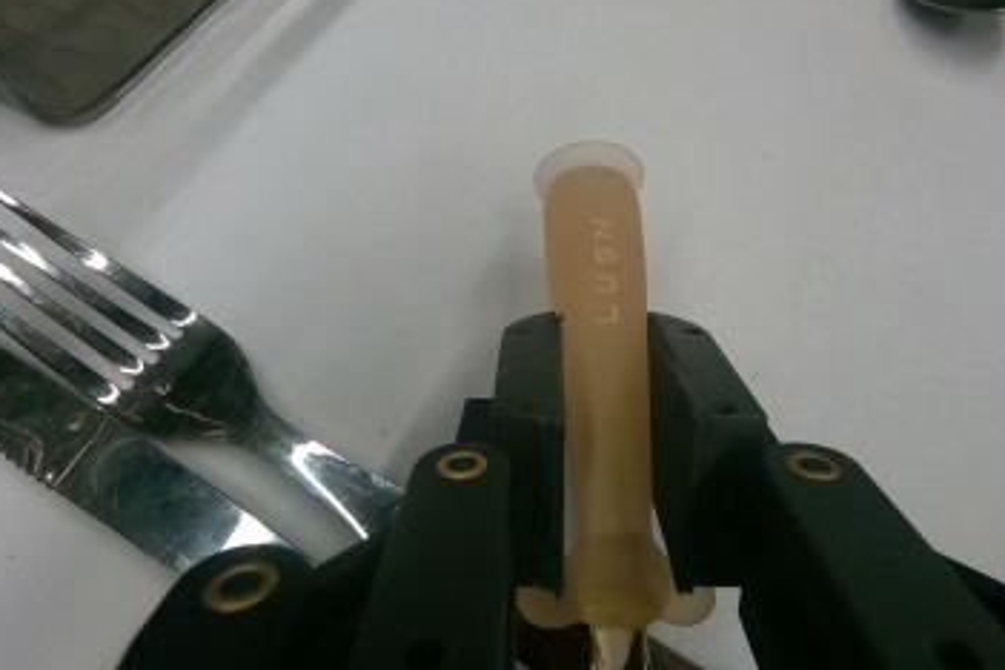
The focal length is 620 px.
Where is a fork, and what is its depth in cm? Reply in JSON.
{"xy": [193, 396], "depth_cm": 12.0}
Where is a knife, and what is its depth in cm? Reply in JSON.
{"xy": [104, 465], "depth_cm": 11.1}
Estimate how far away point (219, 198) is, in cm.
14.3
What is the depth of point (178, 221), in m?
0.14
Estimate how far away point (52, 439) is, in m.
0.11
